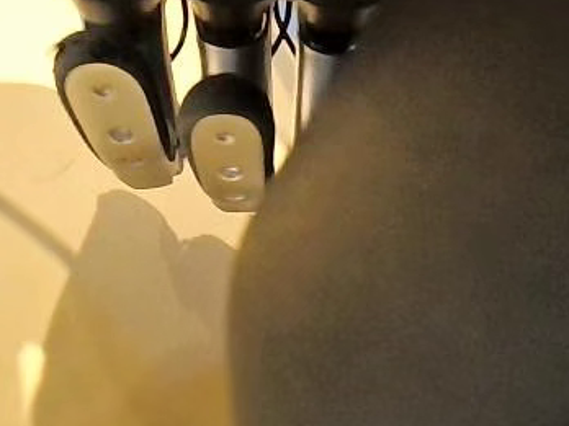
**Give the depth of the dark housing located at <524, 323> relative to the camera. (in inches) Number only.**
1.9

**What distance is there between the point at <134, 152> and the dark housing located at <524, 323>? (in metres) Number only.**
0.083

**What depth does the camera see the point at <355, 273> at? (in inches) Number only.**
2.5

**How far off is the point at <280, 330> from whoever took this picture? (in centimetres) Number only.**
7.1

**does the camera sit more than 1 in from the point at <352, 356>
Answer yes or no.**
yes

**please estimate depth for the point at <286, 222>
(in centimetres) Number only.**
7.6

